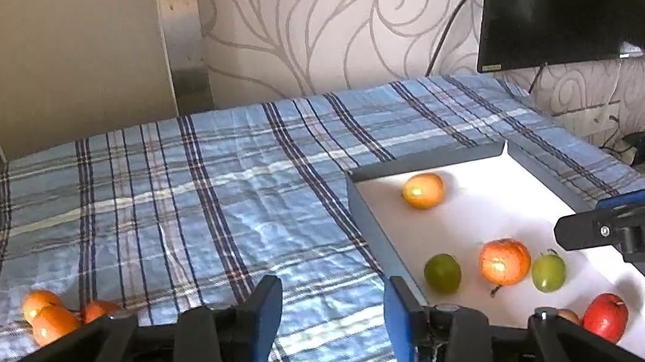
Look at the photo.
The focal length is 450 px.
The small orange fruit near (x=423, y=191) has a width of 3.7 centimetres.
